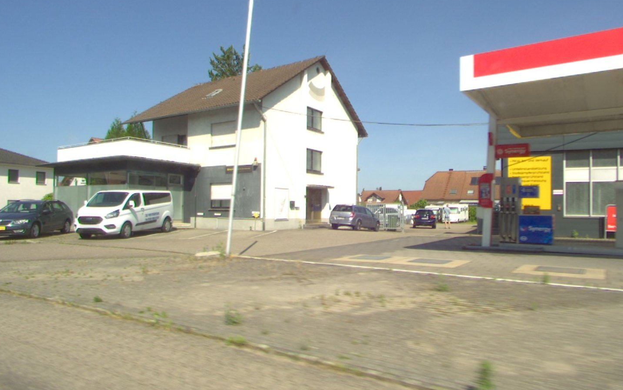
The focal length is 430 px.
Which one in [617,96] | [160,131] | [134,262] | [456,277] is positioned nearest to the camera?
[456,277]

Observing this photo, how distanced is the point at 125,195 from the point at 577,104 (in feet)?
62.3

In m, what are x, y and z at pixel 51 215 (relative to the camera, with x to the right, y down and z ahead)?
(-10.83, 0.81, 18.44)

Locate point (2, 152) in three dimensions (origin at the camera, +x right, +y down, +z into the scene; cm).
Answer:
(-3081, -407, 4439)

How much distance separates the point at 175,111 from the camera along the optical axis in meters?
26.2

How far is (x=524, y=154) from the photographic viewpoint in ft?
42.2

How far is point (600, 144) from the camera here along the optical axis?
1843 cm

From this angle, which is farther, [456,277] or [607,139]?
[607,139]

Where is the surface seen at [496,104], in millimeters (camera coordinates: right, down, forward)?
(5356, -2500, 12053)

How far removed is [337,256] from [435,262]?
2809 millimetres

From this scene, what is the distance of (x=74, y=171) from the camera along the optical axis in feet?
83.6

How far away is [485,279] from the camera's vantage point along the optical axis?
6748 millimetres

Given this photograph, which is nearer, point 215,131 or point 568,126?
point 568,126

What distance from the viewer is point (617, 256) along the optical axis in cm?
1112

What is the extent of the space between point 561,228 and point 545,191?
1789mm

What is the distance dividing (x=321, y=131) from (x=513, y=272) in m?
19.7

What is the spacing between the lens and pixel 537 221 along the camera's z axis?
40.6 feet

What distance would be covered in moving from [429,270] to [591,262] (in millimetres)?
4417

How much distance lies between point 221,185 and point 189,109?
186 inches

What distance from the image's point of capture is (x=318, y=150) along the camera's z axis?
26787mm

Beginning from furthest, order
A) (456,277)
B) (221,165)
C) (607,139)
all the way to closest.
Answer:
(221,165), (607,139), (456,277)

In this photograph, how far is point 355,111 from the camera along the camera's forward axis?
97.2ft

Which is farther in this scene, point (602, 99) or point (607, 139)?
point (607, 139)
